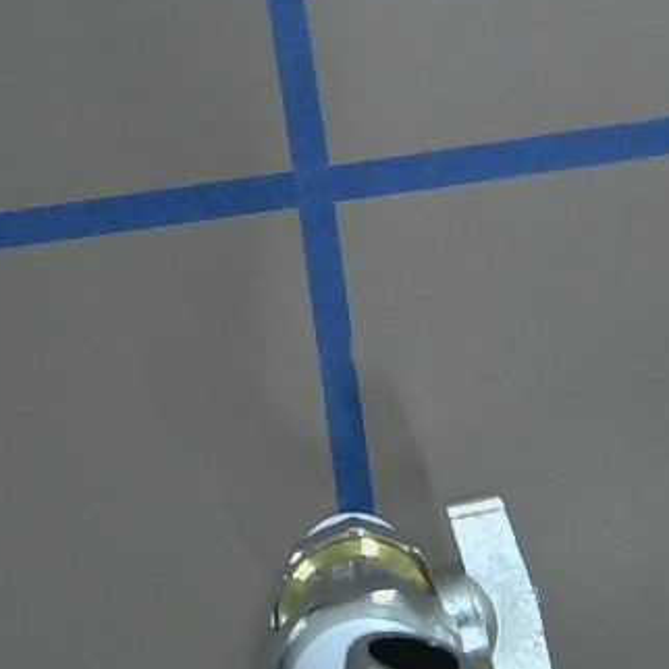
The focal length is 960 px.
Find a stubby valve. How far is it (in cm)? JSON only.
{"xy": [385, 636], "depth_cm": 15.4}
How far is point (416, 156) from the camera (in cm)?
26.0
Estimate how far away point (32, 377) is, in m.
0.267
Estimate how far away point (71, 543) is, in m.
0.268
